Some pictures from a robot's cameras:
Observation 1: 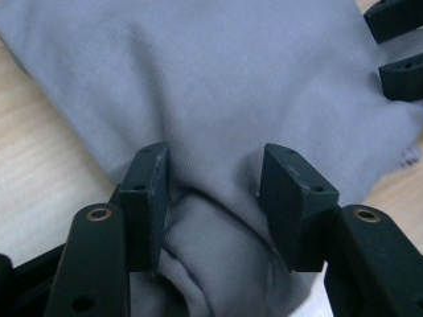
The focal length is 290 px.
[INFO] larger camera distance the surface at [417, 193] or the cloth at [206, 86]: the surface at [417, 193]
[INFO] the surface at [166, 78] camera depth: 11.3 centimetres
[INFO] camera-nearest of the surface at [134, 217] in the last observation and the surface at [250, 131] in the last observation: the surface at [134, 217] in the last observation
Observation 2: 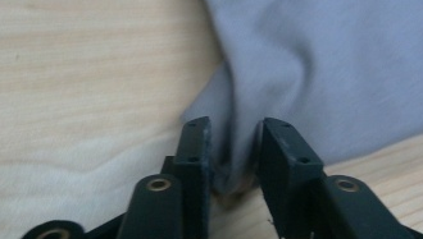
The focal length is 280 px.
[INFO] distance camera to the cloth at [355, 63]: 14.4 centimetres
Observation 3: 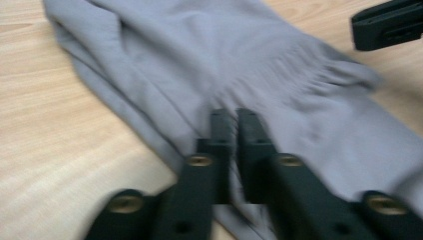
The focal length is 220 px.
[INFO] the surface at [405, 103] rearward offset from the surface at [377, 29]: 6.0 centimetres
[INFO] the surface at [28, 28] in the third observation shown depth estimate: 19.5 centimetres
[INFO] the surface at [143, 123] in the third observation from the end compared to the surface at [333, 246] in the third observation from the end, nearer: the surface at [333, 246] in the third observation from the end
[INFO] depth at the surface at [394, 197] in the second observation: 12.2 centimetres
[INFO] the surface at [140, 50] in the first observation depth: 12.0 centimetres
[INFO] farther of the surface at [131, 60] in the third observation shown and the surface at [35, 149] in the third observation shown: the surface at [131, 60] in the third observation shown
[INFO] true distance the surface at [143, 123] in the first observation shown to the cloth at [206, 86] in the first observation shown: 3.0 centimetres
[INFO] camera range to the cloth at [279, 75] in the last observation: 20.4 centimetres
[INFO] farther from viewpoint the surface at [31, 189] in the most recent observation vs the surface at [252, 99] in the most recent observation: the surface at [252, 99] in the most recent observation
